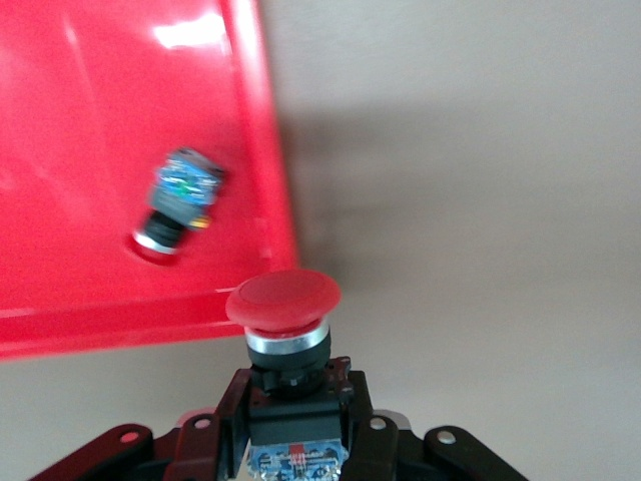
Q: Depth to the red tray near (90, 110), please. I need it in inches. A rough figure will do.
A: roughly 10 in
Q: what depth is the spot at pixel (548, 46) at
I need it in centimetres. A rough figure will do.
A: roughly 25 cm
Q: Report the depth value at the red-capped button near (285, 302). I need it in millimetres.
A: roughly 133 mm
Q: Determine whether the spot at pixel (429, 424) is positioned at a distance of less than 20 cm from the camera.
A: no
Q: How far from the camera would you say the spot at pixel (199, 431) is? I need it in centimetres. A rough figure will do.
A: roughly 11 cm
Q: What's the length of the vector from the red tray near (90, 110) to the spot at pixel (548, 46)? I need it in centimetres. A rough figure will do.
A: roughly 30 cm
